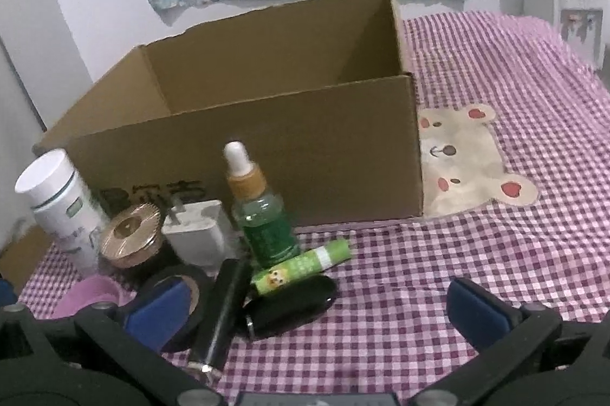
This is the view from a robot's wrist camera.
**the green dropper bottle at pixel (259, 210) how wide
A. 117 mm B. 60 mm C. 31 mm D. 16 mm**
C

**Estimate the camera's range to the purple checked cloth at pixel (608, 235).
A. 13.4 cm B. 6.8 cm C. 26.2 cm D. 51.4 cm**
C

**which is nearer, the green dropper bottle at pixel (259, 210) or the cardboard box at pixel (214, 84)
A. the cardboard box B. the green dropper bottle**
B

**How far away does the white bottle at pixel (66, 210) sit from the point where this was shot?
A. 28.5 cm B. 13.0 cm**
A

